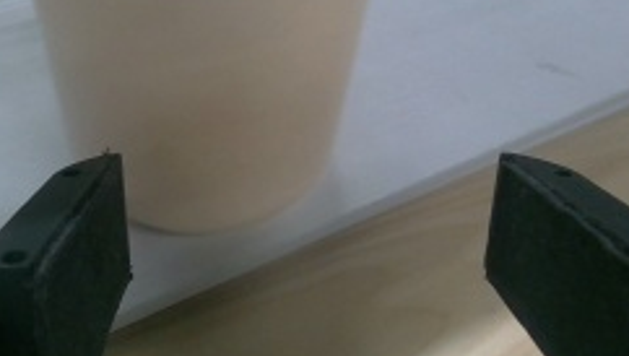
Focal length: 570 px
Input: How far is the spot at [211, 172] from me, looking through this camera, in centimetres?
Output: Roughly 14.6 centimetres from the viewpoint.
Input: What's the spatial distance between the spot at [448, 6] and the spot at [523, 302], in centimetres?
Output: About 18.4 centimetres apart.
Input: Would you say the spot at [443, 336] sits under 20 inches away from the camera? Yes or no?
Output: Yes
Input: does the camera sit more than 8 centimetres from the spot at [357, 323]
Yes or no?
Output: Yes
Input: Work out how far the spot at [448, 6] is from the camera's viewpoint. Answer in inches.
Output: The camera is 9.9 inches from the spot at [448, 6].
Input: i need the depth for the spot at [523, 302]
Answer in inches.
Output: About 3.8 inches from the camera.
